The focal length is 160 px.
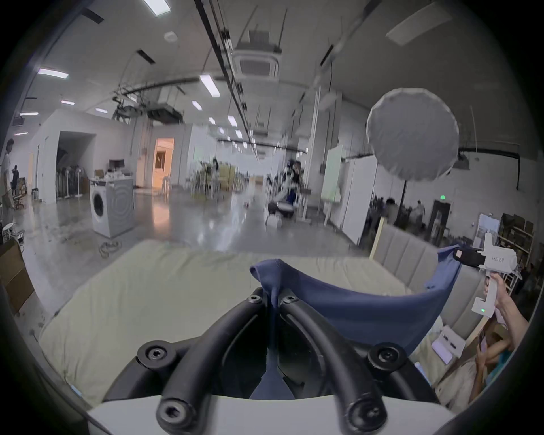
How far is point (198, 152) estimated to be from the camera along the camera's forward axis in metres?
6.533

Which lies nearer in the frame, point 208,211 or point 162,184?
point 208,211

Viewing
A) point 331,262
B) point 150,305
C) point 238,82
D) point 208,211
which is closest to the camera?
point 150,305

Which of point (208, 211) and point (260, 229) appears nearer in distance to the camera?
point (260, 229)

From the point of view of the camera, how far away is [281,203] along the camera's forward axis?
4294 mm

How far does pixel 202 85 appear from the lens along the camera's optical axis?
192.01 inches

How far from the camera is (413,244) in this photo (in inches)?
33.15

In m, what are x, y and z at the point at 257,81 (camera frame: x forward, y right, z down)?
(5.125, -0.619, -5.726)

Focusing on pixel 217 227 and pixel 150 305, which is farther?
pixel 217 227

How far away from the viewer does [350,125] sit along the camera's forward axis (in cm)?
569.6

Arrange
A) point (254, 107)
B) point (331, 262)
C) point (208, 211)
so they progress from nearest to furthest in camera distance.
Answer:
point (331, 262) → point (208, 211) → point (254, 107)

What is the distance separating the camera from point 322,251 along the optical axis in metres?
2.571

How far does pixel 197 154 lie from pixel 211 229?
5362 millimetres

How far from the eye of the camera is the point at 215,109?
6.030 metres

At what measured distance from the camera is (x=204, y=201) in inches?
195.72

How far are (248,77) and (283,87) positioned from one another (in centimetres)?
374.3

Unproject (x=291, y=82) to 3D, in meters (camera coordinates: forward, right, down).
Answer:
(4.942, 0.755, -5.441)

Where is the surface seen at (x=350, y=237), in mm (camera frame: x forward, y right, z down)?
(3180, 1668, 417)

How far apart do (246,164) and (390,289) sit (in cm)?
725.4

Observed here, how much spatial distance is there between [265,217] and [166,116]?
583.2 centimetres

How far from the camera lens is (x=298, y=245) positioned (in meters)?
2.669

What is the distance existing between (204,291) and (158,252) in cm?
51.4

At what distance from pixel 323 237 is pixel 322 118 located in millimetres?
4893
